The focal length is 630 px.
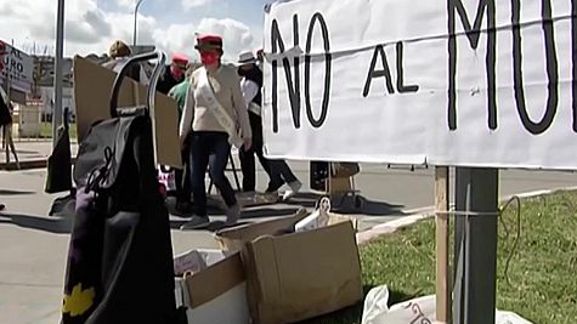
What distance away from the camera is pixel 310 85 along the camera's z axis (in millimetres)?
1781

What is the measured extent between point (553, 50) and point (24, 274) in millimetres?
4197

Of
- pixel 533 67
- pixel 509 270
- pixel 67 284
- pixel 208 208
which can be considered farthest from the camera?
pixel 208 208

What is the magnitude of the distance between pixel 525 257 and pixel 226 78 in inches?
107

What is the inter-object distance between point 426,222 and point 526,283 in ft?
7.17

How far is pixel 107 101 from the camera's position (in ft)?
8.17

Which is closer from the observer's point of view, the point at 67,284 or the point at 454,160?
the point at 454,160

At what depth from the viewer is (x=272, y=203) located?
7.54 meters

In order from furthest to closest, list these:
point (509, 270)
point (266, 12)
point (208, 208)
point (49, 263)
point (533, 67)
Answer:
point (208, 208) > point (49, 263) > point (509, 270) > point (266, 12) > point (533, 67)

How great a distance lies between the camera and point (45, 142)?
65.6ft

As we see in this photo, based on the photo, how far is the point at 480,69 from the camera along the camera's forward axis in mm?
1410

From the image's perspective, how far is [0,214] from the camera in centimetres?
676

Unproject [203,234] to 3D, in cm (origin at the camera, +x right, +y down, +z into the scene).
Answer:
(-73, 63, 550)

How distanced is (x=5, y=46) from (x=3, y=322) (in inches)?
158

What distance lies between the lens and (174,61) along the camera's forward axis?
7.05 meters

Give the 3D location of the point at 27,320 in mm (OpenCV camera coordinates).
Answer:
(-1508, 915, 3726)

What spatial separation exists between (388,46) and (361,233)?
152 inches

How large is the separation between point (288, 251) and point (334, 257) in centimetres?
27

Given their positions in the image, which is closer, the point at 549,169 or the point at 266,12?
the point at 549,169

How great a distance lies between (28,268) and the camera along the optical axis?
470cm

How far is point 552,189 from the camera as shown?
27.5ft

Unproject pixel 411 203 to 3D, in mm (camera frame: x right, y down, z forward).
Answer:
(1479, 492, 7557)
